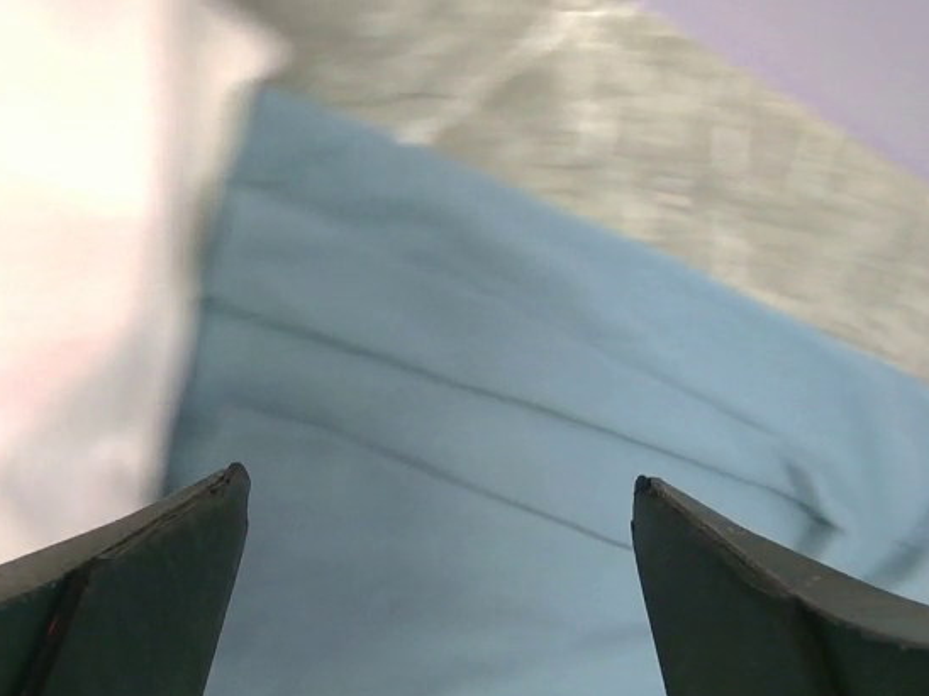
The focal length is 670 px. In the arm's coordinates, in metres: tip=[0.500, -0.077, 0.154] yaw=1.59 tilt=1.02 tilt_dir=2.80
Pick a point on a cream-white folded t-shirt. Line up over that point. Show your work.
Cream-white folded t-shirt: at (44, 253)
Going straight down, the gripper lands at: (282, 461)
Offset right in the image ≈ -0.080 m
Offset up in the image ≈ 0.058 m
Image right, in the arm's axes = (cos(yaw), sin(yaw)) = (cos(1.59), sin(1.59)) = (-0.019, 1.000)
Image up, in the arm's axes = (-sin(yaw), cos(yaw)) = (-1.000, -0.019)
Move = offset right * image right + offset up * image up = -0.080 * (-0.019, 1.000) + 0.058 * (-1.000, -0.019) = (-0.056, -0.081) m
Target = tip + move = (0.500, -0.077) + (-0.056, -0.081) = (0.444, -0.158) m
Distance to move = sqrt((-0.056)^2 + (-0.081)^2) = 0.098 m
Lined up to begin with (within 0.02 m)? 0.098 >= 0.02, so no
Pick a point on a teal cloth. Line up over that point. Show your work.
Teal cloth: at (485, 508)
Going straight down, the gripper lands at: (282, 461)
Offset right in the image ≈ 0.098 m
Offset up in the image ≈ -0.023 m
Image right, in the arm's axes = (cos(yaw), sin(yaw)) = (cos(1.59), sin(1.59)) = (-0.019, 1.000)
Image up, in the arm's axes = (-sin(yaw), cos(yaw)) = (-1.000, -0.019)
Move = offset right * image right + offset up * image up = 0.098 * (-0.019, 1.000) + (-0.023) * (-1.000, -0.019) = (0.021, 0.098) m
Target = tip + move = (0.500, -0.077) + (0.021, 0.098) = (0.521, 0.021) m
Distance to move = sqrt(0.021^2 + 0.098^2) = 0.100 m
Lined up to begin with (within 0.02 m)? 0.100 >= 0.02, so no
